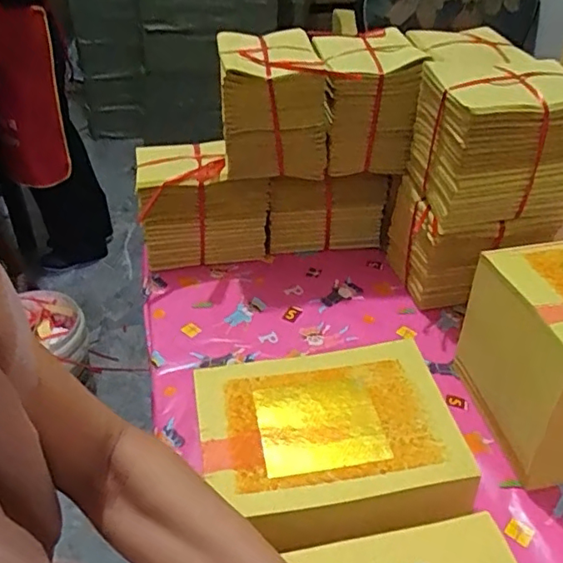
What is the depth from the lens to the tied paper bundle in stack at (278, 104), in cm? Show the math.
Opposite edges: (272, 32), (272, 177)
Real size parallel to the image plane: about 18.2 cm
Apparent size = 177 - 32 = 145 px
Focal length: about 560 px
Depth = focal length * real size / apparent size = 560 * 18.2 / 145 = 70.3 cm
